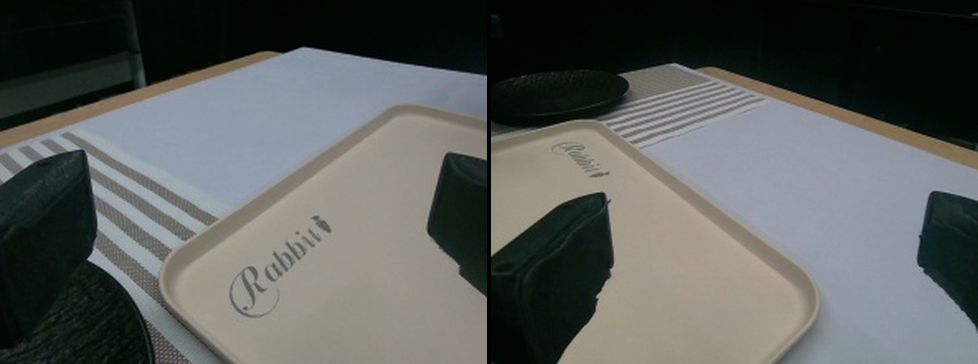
Give me the range from the camera to pixel (243, 234). Answer in centimetres. Answer in JSON.
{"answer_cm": 25.6}
What is the direct line distance between pixel (11, 60) and the dark plate located at (85, 335) in centimetres? Answer in JSON.
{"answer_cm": 164.5}
Check whether the distance from the camera to the dark plate located at (85, 335) is below 30 centimetres. Answer in JSON.
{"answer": true}
Quick one: pixel (12, 227) nearer the lens than pixel (11, 60)? Answer in JSON.
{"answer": true}
How far away does pixel (380, 256) sit from the point where this was shot in centimetres? Answer in JSON.
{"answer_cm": 24.0}
Which of pixel (431, 115) and pixel (220, 100) is at the front, depth-wise? Answer in JSON.
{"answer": "pixel (431, 115)"}
Find the real distance, not the image one, between pixel (380, 256) and pixel (418, 165). Answer in centimetres. Answer in JSON.
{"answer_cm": 14.1}
